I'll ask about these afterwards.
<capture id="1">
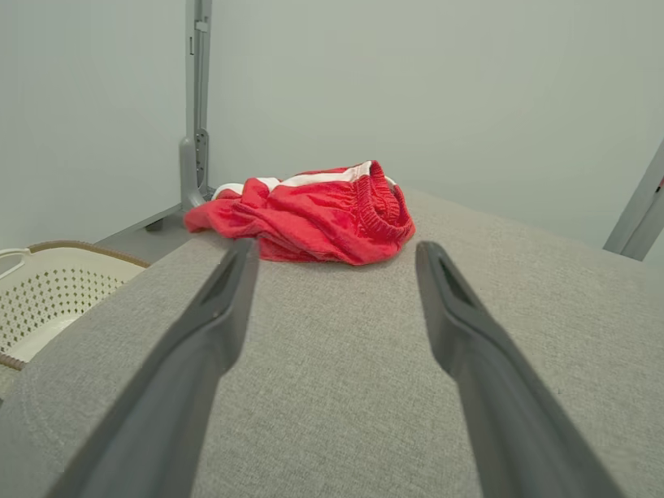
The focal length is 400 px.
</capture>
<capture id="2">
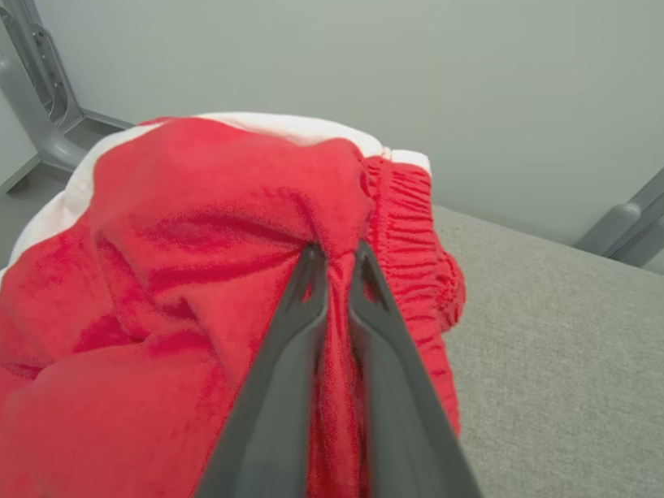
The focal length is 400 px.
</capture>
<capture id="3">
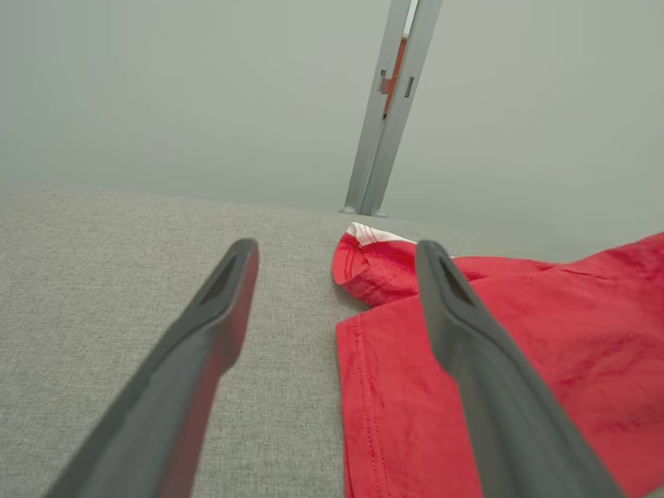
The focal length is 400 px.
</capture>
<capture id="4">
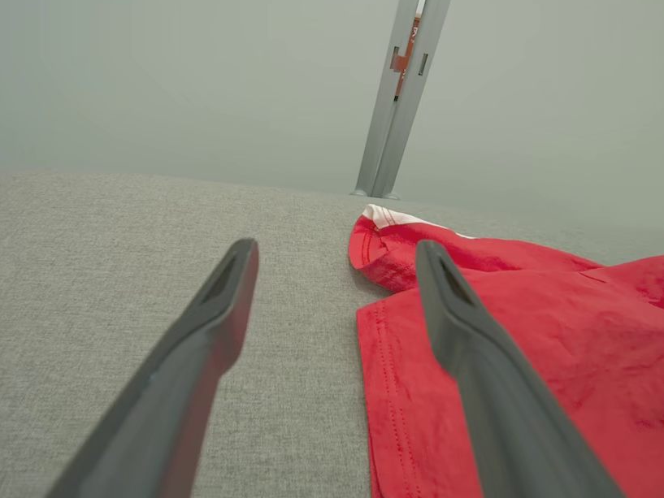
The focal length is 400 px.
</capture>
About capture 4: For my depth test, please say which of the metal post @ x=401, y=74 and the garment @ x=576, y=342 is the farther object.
The metal post.

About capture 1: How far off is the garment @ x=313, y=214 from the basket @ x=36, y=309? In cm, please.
58.1 cm.

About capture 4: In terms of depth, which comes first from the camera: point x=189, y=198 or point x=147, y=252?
Point x=147, y=252.

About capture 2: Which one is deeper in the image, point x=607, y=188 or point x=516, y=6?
Point x=607, y=188.

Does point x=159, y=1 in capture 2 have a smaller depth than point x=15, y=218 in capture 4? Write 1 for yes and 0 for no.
0

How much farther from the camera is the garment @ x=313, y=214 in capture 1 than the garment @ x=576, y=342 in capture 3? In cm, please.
10.0 cm.

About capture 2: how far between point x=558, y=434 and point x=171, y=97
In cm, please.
68.7 cm.

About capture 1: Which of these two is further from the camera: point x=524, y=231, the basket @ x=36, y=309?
The basket @ x=36, y=309.

